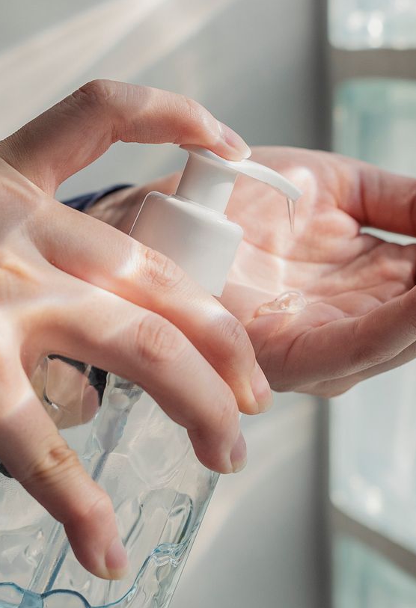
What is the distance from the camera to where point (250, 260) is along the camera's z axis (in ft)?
1.72

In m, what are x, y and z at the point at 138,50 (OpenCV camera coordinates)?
(-0.07, -0.24, 0.75)

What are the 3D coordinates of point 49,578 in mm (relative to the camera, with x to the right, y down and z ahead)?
(-77, 134, 385)

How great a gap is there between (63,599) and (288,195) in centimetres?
22

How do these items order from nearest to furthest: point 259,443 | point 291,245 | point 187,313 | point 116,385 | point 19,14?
point 187,313, point 116,385, point 291,245, point 19,14, point 259,443

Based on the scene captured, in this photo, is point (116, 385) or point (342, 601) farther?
point (342, 601)

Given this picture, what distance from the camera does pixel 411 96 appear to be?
27.2 inches

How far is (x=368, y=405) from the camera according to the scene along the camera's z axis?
2.65 feet

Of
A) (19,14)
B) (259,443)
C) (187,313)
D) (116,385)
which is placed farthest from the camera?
(259,443)

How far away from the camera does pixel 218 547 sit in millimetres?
846

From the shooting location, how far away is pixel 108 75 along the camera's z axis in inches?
29.4

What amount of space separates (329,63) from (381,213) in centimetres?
32

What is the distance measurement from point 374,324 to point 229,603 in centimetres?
58

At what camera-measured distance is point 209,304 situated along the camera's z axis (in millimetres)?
325

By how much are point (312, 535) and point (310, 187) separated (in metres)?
0.49

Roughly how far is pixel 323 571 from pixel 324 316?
22.0 inches

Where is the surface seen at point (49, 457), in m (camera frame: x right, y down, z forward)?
(-0.06, 0.06, 0.29)

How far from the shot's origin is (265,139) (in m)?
0.82

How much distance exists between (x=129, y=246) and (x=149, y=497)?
0.13 meters

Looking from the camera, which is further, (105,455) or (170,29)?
(170,29)

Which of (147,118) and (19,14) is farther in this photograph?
(19,14)

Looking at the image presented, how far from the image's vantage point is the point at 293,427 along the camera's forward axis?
861 mm

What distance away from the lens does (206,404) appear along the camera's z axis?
0.30 m
